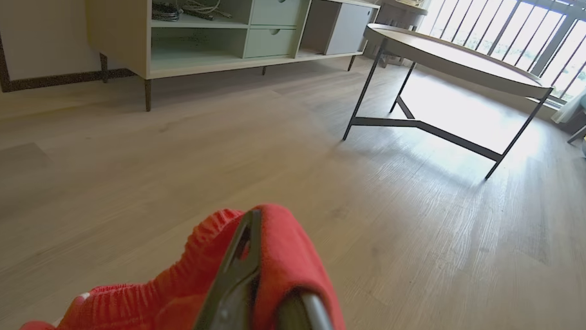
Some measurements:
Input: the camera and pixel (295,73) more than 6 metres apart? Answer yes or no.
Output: no
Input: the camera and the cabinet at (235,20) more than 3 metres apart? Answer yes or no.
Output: no
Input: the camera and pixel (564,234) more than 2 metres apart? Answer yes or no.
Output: no
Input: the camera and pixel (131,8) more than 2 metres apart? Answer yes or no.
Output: no
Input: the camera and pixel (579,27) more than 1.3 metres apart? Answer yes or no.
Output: yes
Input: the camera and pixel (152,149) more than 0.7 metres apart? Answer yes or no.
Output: yes
